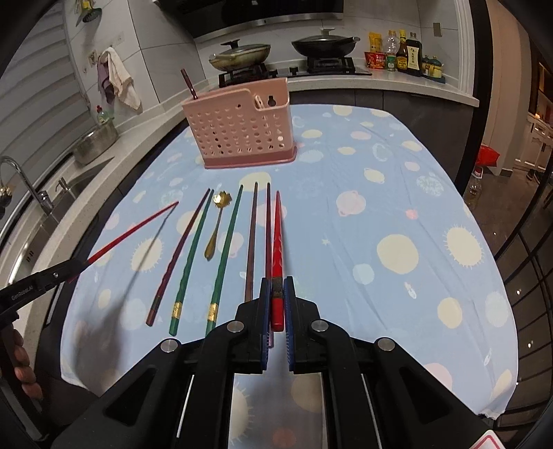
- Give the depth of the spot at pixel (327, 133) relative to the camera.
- 42.7 centimetres.
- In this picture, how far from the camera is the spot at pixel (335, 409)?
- 3.9 centimetres.
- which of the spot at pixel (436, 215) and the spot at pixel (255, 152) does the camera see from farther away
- The spot at pixel (255, 152).
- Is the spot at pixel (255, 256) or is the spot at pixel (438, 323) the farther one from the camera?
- The spot at pixel (255, 256).
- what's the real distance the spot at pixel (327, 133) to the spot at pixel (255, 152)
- 17.9 centimetres.
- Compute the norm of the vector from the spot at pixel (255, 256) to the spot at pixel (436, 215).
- 25.1 centimetres.
